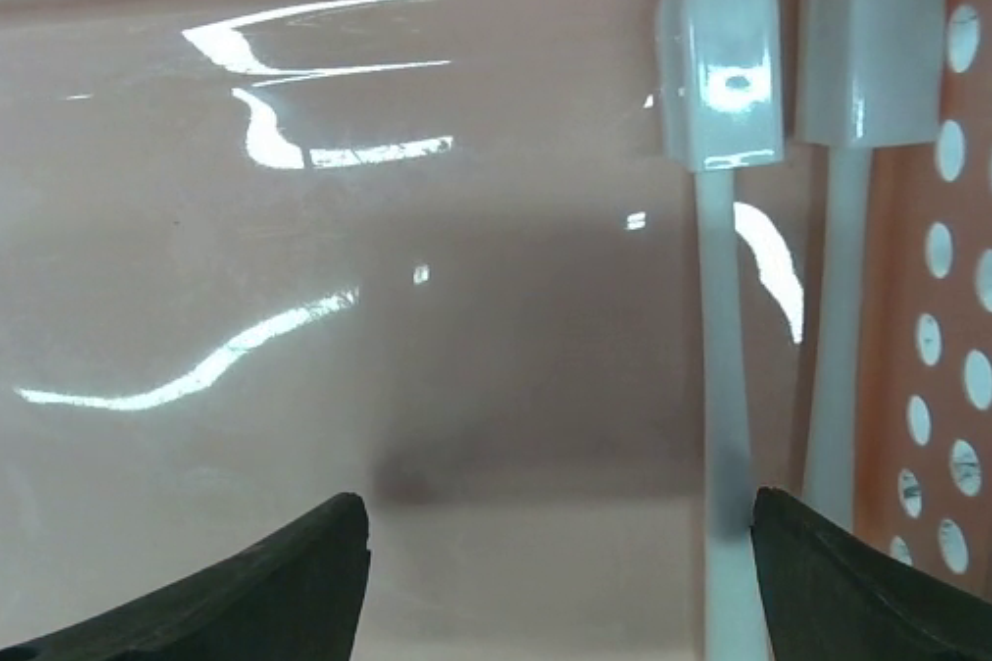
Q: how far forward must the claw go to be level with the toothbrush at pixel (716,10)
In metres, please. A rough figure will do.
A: About 0.02m, forward only.
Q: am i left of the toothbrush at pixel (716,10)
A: Yes.
